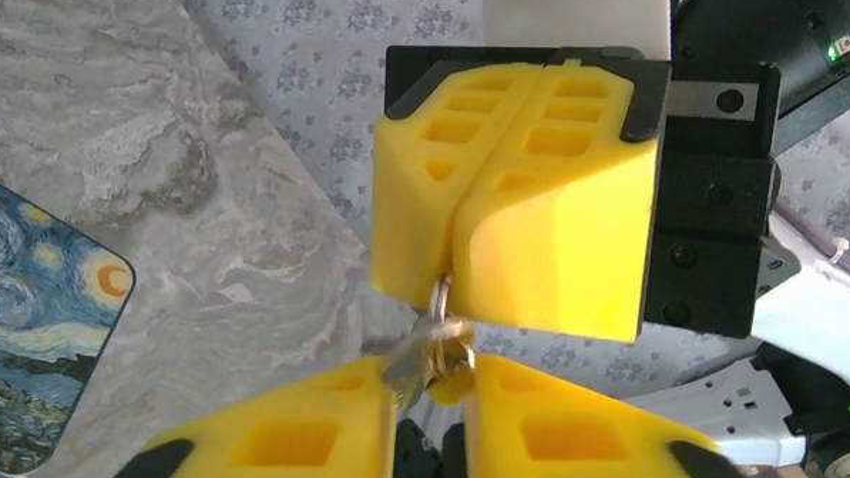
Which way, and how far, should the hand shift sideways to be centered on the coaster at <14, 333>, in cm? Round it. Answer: left: 20 centimetres
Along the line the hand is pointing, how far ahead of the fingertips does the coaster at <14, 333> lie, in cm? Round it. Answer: ~14 centimetres
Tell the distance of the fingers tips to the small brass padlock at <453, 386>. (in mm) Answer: ~14 millimetres
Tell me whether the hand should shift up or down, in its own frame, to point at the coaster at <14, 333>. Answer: down
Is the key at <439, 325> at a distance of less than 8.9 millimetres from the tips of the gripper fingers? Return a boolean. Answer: false
